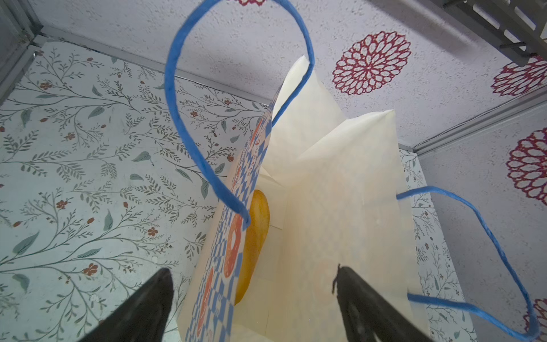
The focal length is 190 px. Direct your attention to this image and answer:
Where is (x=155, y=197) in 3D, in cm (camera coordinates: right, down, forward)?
(-18.7, 4.7, 35.1)

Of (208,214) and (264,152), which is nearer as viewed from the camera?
(264,152)

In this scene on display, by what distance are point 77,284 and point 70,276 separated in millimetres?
16

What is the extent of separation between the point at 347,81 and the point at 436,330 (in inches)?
24.78

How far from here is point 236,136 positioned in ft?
1.514

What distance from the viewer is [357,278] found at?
7.9 centimetres

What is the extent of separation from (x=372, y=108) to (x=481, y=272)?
558 millimetres

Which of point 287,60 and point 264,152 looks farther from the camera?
point 287,60

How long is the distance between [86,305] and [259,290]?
0.263 metres

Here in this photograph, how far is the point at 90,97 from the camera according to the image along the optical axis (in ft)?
1.221

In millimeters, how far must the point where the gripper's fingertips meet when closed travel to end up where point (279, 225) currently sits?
328

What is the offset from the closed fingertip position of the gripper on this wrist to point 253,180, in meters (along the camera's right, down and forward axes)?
(-0.002, -0.044, 0.036)

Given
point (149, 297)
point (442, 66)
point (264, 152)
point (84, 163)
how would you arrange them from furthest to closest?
point (442, 66) > point (84, 163) > point (264, 152) > point (149, 297)

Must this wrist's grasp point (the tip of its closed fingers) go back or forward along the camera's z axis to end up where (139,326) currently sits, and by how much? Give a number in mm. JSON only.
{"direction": "back", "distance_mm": 33}

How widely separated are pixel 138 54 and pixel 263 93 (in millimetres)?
321

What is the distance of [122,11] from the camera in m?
0.384

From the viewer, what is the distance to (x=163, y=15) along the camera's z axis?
38.9 centimetres

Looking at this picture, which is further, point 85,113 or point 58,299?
point 85,113

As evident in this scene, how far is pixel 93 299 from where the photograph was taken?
0.275m

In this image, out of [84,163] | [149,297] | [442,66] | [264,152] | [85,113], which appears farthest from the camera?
[442,66]

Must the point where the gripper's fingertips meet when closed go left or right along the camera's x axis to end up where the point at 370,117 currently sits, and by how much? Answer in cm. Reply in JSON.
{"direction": "right", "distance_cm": 13.7}

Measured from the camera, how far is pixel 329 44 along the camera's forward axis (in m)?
0.435

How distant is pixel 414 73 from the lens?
49.0 cm

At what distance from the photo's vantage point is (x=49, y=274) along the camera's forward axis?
26.7 cm

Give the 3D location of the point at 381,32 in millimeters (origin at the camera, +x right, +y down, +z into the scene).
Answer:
(267, -273, 408)

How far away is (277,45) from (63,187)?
1.579 feet

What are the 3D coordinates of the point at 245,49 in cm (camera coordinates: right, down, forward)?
(-2.7, -26.4, 45.0)
